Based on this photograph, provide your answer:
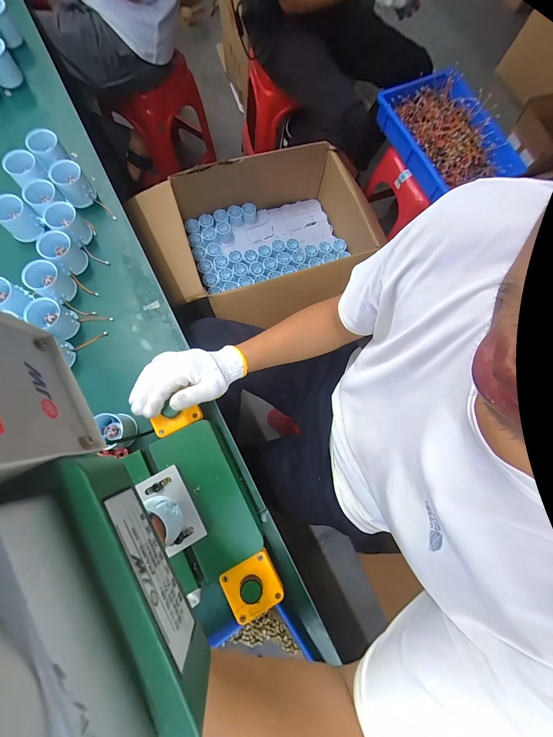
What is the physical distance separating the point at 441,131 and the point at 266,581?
1.310 metres

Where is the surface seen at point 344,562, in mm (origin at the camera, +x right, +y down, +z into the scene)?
(261, 740, 1101)

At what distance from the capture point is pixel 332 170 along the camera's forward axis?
101.2 centimetres

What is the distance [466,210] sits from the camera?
25.8 centimetres

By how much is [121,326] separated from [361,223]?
36.83 inches

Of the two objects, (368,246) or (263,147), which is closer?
(368,246)

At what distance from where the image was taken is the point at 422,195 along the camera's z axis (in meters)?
0.961

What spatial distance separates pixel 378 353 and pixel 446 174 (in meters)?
0.898

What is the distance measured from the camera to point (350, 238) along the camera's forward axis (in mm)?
1110

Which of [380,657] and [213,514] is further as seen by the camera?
[213,514]

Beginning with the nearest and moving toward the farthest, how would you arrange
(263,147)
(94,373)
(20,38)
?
(94,373) → (20,38) → (263,147)

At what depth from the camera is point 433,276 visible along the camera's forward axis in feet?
0.925

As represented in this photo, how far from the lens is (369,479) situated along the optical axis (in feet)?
1.693

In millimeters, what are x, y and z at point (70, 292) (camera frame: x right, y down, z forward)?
(-350, -129, 491)

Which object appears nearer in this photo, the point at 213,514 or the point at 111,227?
the point at 213,514

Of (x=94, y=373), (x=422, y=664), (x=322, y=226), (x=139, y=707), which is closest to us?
(x=139, y=707)

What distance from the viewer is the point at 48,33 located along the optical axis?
824 mm

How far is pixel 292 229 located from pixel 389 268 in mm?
959

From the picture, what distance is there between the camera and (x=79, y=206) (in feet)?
1.769

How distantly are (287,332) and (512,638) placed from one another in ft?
1.382

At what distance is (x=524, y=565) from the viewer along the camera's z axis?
210 mm

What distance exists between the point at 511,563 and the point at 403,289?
259 millimetres

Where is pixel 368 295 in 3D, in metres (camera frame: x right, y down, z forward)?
(0.128, -0.101, 0.399)
